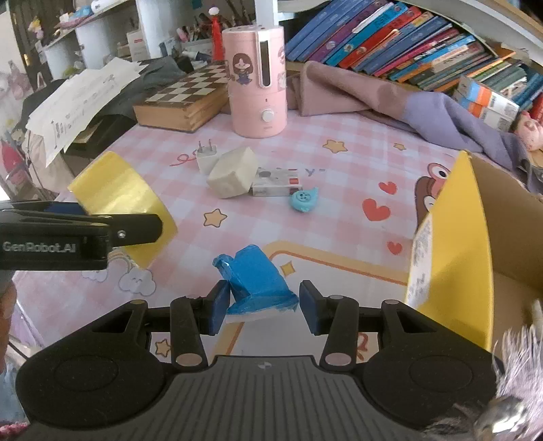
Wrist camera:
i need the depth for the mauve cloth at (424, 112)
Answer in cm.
The mauve cloth at (424, 112) sits about 33.6 centimeters away.

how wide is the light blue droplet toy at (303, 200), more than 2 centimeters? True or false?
True

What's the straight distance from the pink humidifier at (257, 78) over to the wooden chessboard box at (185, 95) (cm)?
About 16.9 centimeters apart.

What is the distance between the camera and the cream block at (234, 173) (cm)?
That's 26.0 centimeters.

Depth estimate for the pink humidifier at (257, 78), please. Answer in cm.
Roughly 28.9 centimeters from the viewpoint.

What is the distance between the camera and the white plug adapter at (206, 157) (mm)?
Its depth is about 303 millimeters.

